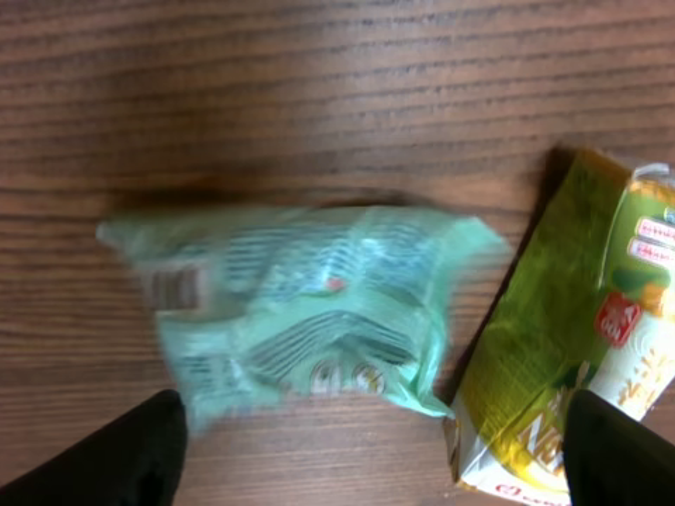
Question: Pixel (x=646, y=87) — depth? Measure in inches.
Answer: Around 6.3 in

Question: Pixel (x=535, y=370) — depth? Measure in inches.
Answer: Around 6.3 in

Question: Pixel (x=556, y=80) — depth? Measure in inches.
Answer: Around 6.2 in

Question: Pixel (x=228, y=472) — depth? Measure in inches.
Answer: Around 8.2 in

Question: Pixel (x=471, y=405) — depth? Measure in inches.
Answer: Around 7.0 in

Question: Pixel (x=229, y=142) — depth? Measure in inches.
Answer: Around 6.2 in

